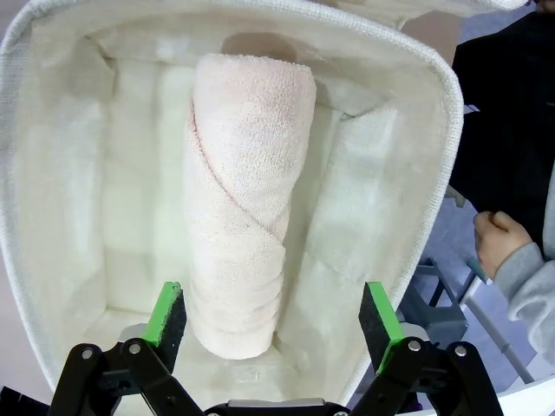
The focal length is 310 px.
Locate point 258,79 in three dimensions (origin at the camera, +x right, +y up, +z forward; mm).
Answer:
(-10, 69, 151)

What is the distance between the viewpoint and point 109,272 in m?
0.26

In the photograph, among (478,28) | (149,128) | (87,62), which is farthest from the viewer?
(478,28)

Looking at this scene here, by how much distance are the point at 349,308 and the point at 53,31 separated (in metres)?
0.27

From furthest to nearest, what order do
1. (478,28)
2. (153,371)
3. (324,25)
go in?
1. (478,28)
2. (324,25)
3. (153,371)

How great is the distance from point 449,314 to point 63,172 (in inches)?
48.91

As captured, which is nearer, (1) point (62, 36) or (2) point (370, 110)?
(1) point (62, 36)

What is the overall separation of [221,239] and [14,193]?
4.93 inches

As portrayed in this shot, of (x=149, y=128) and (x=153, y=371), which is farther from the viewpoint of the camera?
(x=149, y=128)

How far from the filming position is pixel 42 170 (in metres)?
0.15

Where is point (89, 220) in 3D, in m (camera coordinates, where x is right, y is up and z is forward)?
(-0.153, -0.005, 0.224)

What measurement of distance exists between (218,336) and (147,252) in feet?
0.33

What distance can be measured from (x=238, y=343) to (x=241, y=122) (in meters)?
0.16

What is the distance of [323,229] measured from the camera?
249mm

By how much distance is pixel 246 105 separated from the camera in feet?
0.51

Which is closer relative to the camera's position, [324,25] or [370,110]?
[324,25]

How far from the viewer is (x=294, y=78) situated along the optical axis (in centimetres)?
15.7

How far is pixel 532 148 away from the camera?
0.964 feet

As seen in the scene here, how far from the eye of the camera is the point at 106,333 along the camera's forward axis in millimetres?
250

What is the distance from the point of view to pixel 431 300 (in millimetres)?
1334

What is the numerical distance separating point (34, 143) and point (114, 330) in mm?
193

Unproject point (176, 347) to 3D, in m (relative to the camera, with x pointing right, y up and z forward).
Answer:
(-0.040, -0.052, 0.112)

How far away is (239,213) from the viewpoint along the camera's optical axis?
181 millimetres
